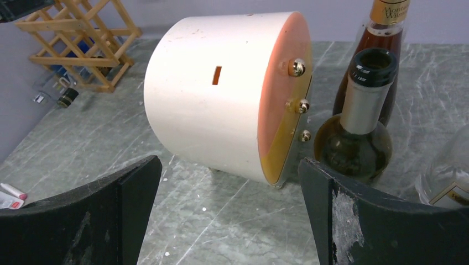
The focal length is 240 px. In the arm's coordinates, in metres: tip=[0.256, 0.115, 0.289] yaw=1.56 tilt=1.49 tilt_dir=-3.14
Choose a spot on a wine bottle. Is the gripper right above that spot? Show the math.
Wine bottle: pixel (381, 36)
Where the gripper would land: (276, 245)
Error right in the image ≈ 0.138 m
Error up in the image ≈ 0.132 m
Image right, in the arm's axes = (cos(yaw), sin(yaw)) = (cos(1.56), sin(1.56)) = (0.011, 1.000)
Image up, in the arm's axes = (-sin(yaw), cos(yaw)) = (-1.000, 0.011)
Move = error right × image right + error up × image up = 0.138 × (0.011, 1.000) + 0.132 × (-1.000, 0.011) = (-0.130, 0.139) m
New position = tip + move = (0.256, 0.115) + (-0.130, 0.139) = (0.126, 0.254) m
Distance to move = √((-0.130)² + 0.139²) = 0.190 m
Lined up (within 0.02 m)? 0.190 ≥ 0.02, so no
